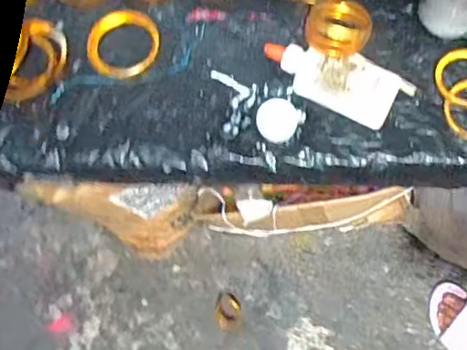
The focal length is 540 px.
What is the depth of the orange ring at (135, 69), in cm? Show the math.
Opposite edges: (86, 44), (160, 44)
True size ~ 7.8 cm
Size in pixels = 160 - 86 = 74 px
Depth = focal length * true size / size in pixels = 540 * 7.8 / 74 = 56.9 cm
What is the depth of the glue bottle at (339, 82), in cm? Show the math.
Opposite edges: (264, 45), (392, 104)
True size ~ 14.6 cm
Size in pixels = sqrt((392 - 264)**2 + (104 - 45)**2) = 141 px
Depth = focal length * true size / size in pixels = 540 * 14.6 / 141 = 55.9 cm
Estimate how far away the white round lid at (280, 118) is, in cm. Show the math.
Opposite edges: (255, 120), (304, 120)
True size ~ 5.0 cm
Size in pixels = 304 - 255 = 49 px
Depth = focal length * true size / size in pixels = 540 * 5.0 / 49 = 55.1 cm
